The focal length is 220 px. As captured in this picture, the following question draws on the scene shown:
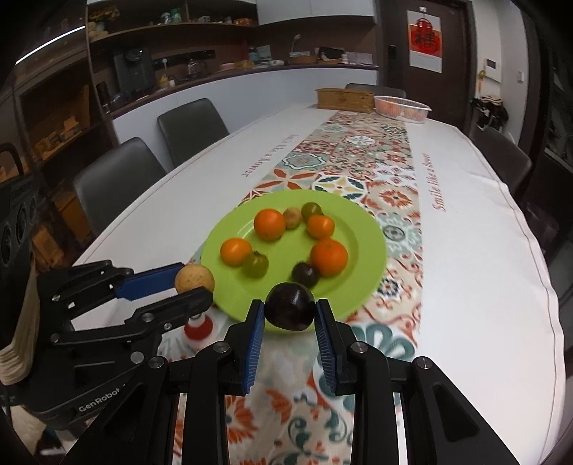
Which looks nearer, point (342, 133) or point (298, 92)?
point (342, 133)

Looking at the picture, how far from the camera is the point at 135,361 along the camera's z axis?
67 mm

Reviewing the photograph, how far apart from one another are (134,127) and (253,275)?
100.7cm

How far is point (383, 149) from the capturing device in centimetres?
48.4

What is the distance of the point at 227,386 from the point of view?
2.50 inches

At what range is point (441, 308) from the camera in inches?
7.58

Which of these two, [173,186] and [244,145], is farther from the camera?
[244,145]

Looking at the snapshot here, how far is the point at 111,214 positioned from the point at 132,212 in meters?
0.41

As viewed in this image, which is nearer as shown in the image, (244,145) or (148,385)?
(148,385)

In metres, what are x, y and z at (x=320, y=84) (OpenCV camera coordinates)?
(0.266, -1.400, 1.522)

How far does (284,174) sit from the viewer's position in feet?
1.37

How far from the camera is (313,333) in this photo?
197mm

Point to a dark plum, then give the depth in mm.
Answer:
(289, 310), 111 mm

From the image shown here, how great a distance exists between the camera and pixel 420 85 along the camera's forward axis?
57.10 inches

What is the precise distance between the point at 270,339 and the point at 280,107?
6.859 feet

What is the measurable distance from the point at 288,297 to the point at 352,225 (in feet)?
0.61

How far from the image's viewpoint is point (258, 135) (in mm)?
633

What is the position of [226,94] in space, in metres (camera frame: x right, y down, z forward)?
(-0.412, -0.985, 1.147)
